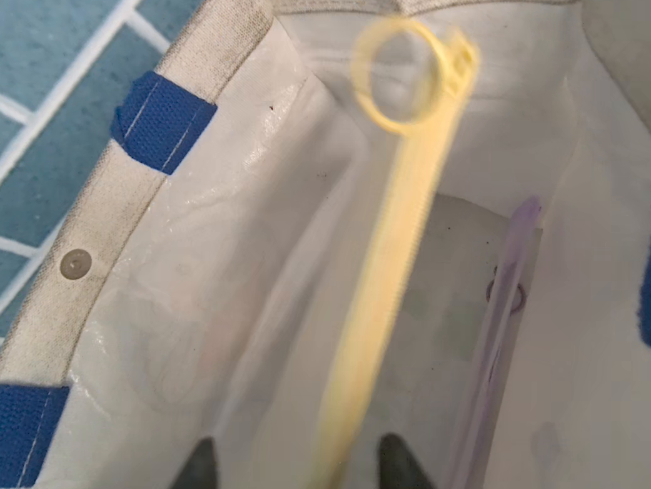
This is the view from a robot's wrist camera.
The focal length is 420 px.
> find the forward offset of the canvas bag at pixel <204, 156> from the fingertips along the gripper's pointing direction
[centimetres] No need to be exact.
approximately 12 centimetres
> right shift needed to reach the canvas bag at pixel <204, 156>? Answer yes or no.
no
